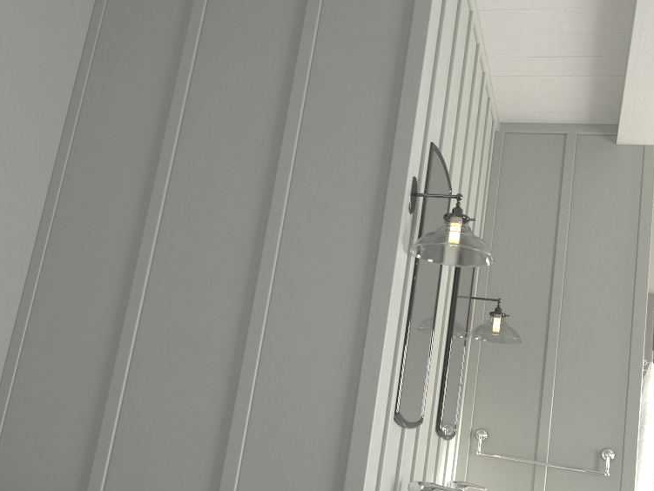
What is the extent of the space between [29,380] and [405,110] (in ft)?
4.54

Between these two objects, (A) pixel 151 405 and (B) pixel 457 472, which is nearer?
(A) pixel 151 405

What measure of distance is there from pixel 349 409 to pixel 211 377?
1.35ft

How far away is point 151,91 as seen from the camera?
248 cm

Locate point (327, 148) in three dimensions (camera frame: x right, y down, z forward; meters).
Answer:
(0.00, -0.28, 2.24)

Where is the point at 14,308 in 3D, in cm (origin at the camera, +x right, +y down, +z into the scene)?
(-98, 20, 237)

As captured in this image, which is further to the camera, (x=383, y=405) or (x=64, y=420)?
(x=64, y=420)

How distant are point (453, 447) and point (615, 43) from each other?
1817 mm

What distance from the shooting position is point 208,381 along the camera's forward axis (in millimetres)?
2140

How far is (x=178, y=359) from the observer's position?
7.17 feet

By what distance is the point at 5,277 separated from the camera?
7.62 feet

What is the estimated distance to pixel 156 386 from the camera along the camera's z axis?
218cm

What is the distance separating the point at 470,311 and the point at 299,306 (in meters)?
1.66

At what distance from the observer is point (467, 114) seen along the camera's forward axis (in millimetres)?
3078

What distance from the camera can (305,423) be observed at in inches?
79.9

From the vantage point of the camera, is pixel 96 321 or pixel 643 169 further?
pixel 643 169

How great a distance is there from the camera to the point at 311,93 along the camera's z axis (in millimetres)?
2303

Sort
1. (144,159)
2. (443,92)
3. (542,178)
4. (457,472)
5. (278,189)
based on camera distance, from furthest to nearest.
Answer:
1. (542,178)
2. (457,472)
3. (443,92)
4. (144,159)
5. (278,189)

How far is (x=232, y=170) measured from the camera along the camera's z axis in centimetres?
231

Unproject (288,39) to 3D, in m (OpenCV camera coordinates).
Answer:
(-0.12, -0.64, 2.38)

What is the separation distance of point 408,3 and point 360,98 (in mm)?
323

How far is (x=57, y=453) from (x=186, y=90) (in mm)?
1169

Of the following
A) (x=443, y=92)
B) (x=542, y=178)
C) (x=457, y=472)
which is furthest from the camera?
(x=542, y=178)
